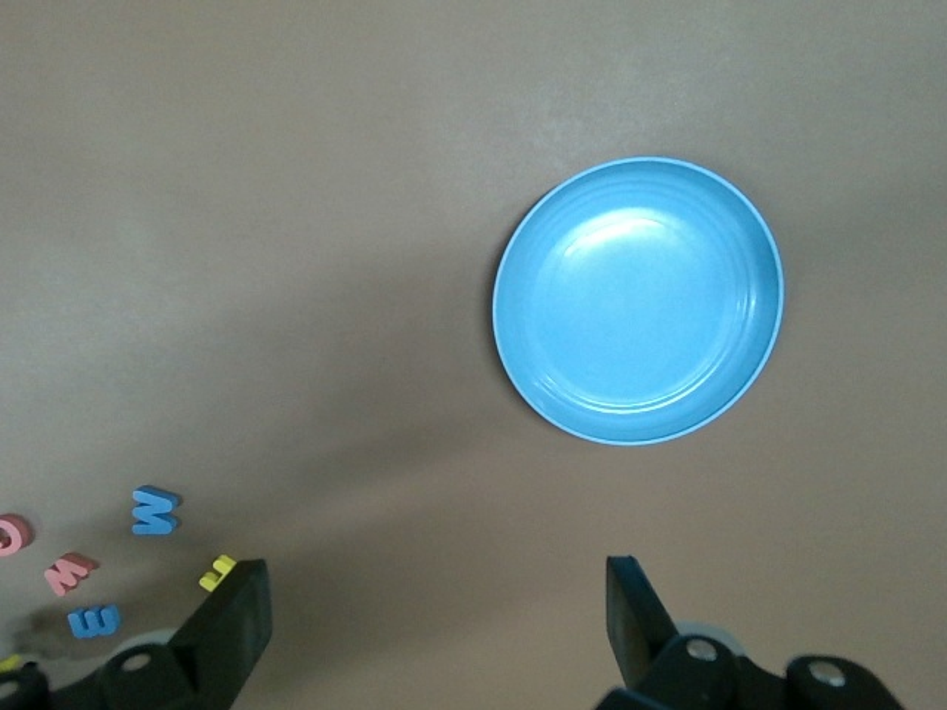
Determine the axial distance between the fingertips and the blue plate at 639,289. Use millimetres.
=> 250 millimetres
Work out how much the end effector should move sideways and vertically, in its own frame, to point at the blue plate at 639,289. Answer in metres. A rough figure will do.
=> Right by 0.13 metres, up by 0.08 metres
